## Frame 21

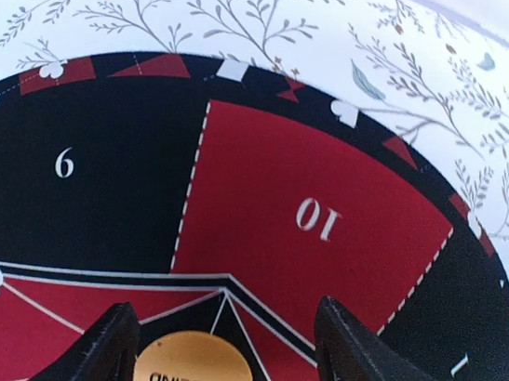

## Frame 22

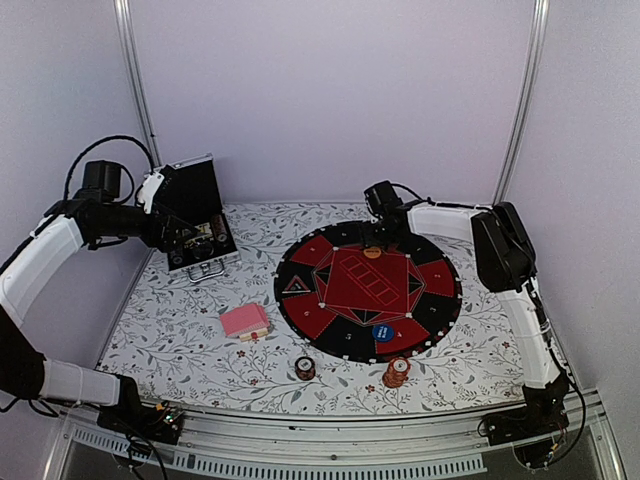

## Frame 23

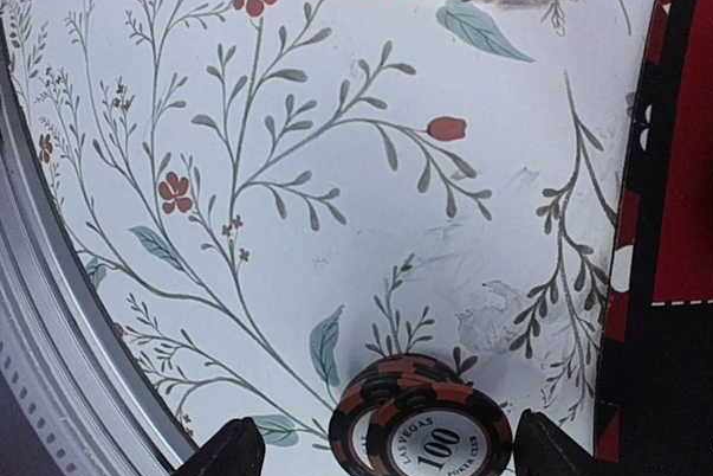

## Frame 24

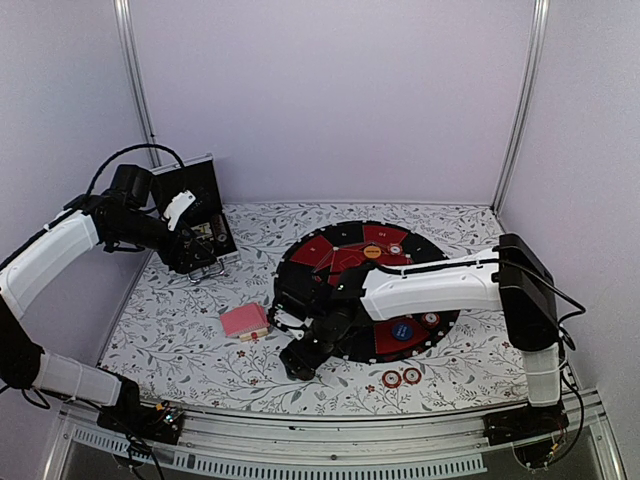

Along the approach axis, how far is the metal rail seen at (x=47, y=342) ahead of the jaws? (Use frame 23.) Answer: About 5.7 centimetres.
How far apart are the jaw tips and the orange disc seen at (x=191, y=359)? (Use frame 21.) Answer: About 3.4 centimetres.
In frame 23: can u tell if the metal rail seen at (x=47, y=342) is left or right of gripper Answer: Left.
